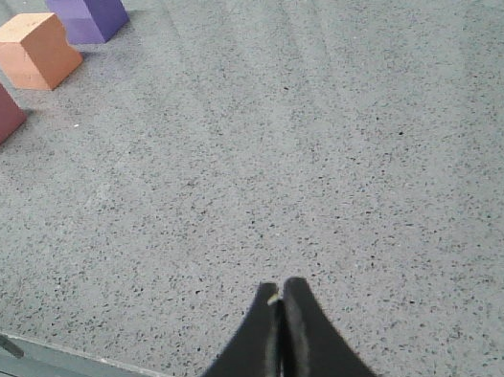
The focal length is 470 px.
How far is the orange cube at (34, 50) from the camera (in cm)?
50.5
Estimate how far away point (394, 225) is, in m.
0.304
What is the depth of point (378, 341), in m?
0.254
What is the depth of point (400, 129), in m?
0.366
